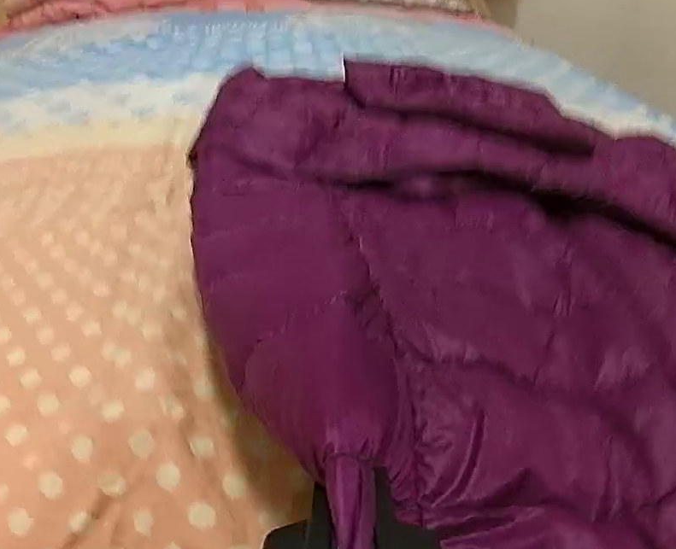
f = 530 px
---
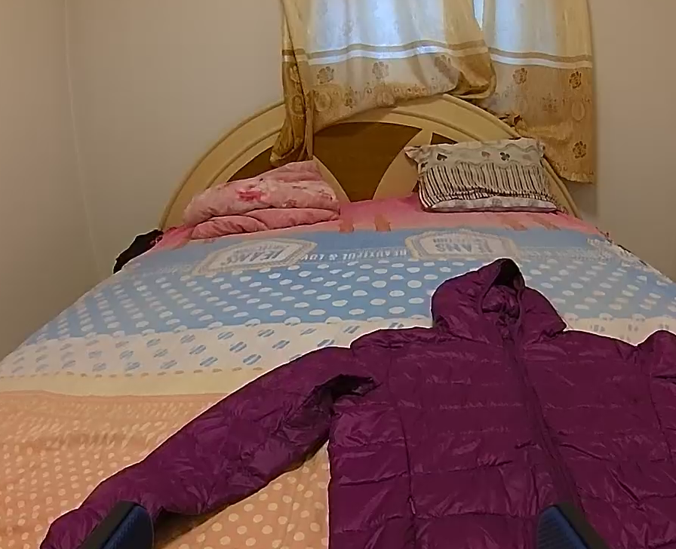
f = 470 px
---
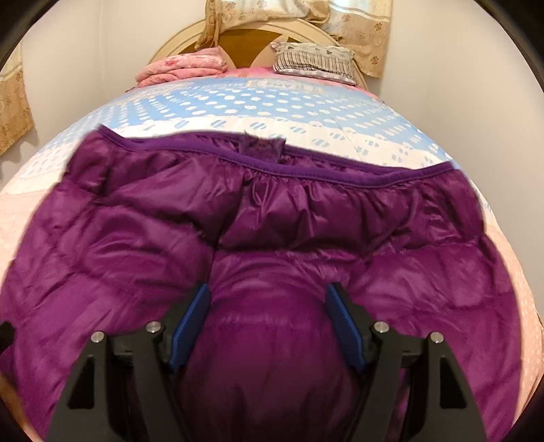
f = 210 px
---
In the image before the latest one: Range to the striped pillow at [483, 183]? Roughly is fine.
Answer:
181 cm
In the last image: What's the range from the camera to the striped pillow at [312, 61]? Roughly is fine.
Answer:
100 cm
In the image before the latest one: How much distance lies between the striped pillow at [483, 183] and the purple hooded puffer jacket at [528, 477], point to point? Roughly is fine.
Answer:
159 cm
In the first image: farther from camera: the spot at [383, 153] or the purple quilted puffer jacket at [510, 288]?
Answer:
The spot at [383, 153]
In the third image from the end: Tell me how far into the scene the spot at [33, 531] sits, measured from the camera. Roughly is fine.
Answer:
15 cm
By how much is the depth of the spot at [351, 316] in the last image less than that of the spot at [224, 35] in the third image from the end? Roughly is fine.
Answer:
81 cm
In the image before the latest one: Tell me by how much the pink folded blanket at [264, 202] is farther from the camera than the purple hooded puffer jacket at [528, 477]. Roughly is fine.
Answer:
130 cm
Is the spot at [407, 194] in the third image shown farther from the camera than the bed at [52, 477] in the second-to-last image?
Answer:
No
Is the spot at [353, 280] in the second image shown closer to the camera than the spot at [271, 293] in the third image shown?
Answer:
No
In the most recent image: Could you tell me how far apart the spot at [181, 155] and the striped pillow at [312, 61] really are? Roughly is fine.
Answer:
142 cm
